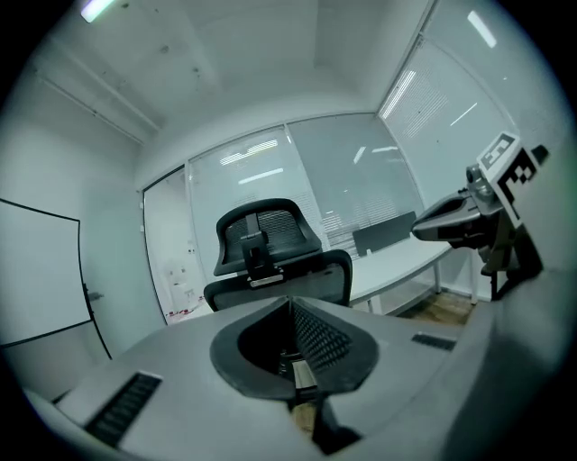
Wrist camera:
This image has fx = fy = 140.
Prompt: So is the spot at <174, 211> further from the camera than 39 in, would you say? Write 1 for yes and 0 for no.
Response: 1

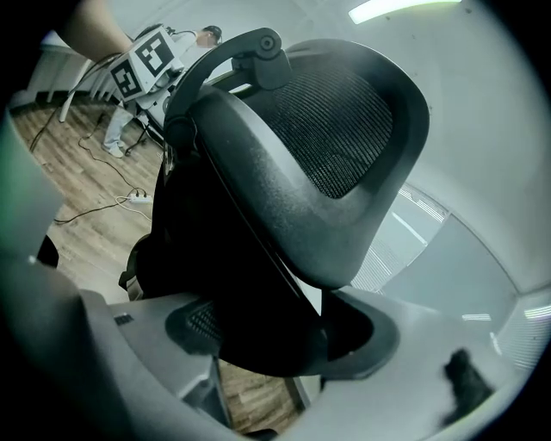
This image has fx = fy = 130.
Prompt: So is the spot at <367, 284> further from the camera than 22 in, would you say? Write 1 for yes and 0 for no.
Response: 1

